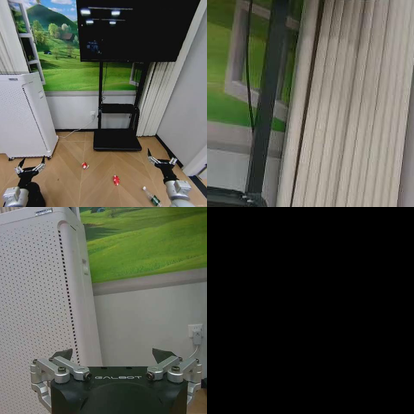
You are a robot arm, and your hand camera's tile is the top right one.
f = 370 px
Is pixel (351,128) in excess of 30 in from the lens? Answer yes or no. -> yes
From where this photo was taken, how far away is pixel (269,49)? -> 40.9 in
How far is pixel (351,128) to pixel (253,69)? -> 13.8 in
